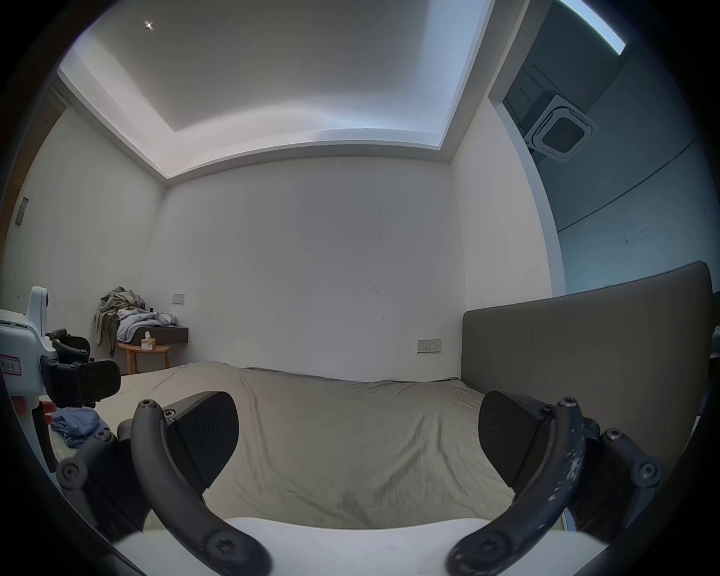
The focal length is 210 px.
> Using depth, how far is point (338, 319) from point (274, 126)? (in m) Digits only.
1.892
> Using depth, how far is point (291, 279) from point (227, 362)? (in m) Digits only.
0.879
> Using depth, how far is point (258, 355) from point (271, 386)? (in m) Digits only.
0.431
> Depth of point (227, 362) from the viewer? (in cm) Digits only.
144.4
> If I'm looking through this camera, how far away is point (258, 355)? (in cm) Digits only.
145.3
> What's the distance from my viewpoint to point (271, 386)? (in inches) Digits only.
43.7
